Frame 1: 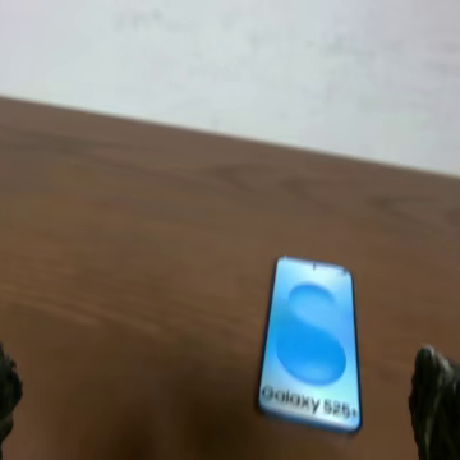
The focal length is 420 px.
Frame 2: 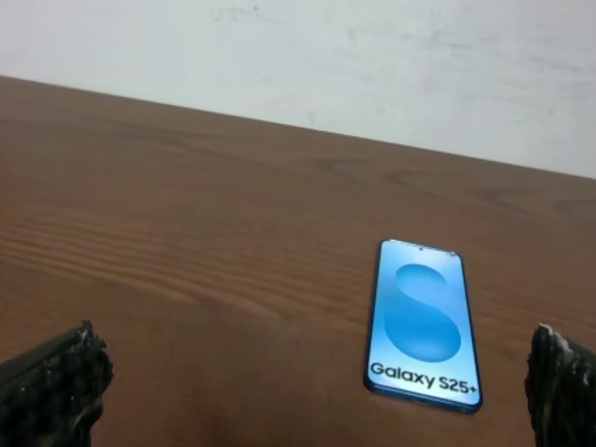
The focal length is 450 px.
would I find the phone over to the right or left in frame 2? right
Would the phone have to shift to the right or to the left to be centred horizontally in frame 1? left
